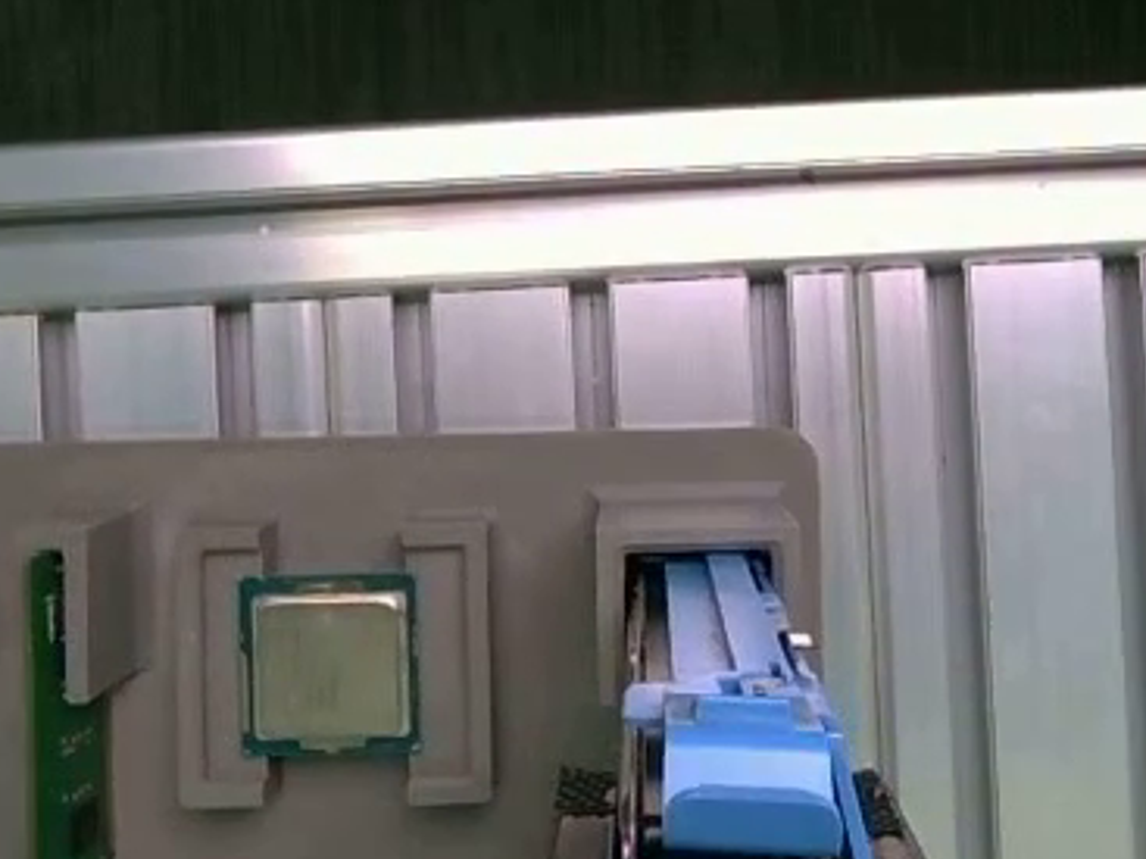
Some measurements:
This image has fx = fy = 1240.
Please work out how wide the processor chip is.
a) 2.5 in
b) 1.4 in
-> b
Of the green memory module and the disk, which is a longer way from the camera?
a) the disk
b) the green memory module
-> b
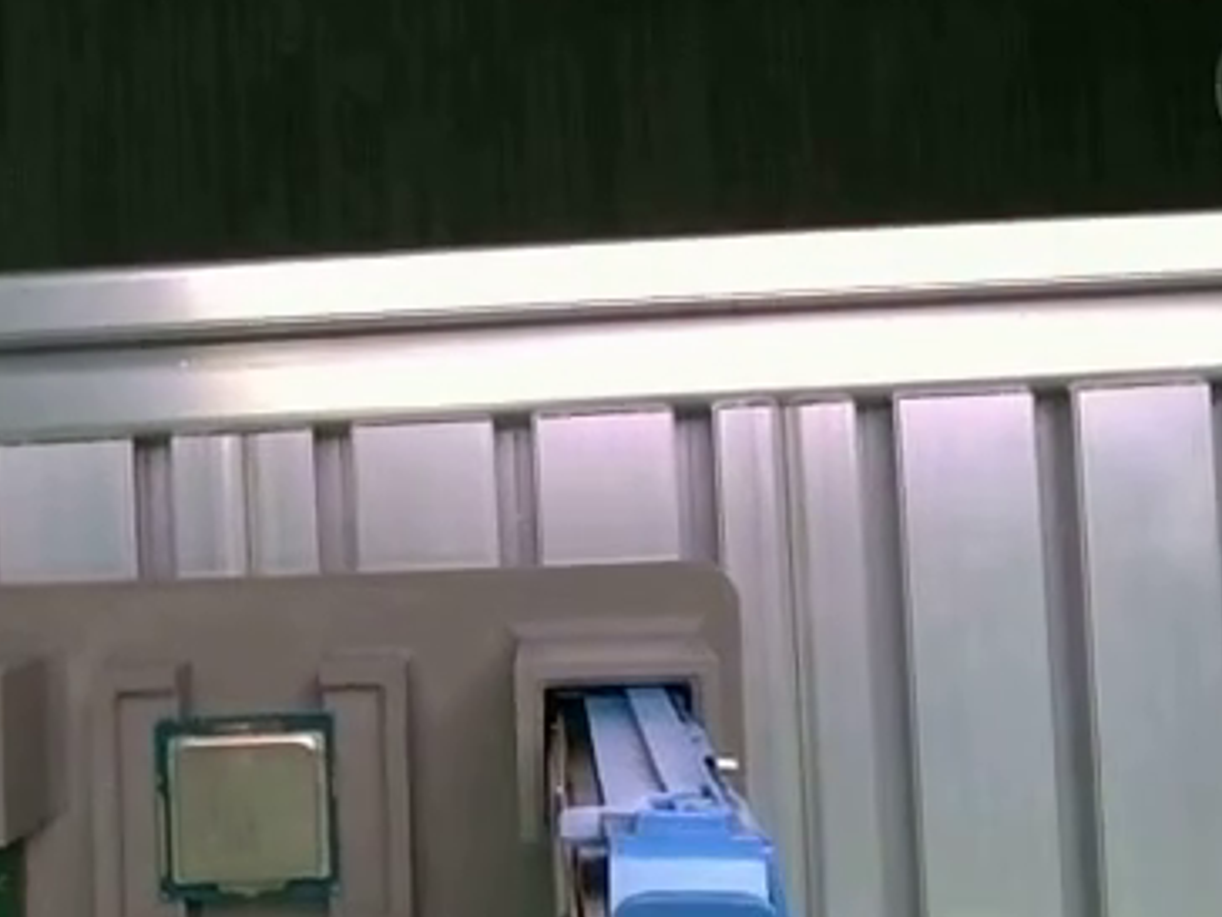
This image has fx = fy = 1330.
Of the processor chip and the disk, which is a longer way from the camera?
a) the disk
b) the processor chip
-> b
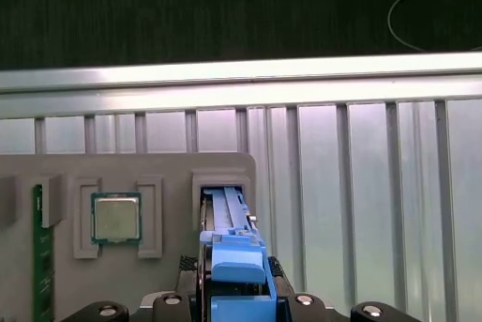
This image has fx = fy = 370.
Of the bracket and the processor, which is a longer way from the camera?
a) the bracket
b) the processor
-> b
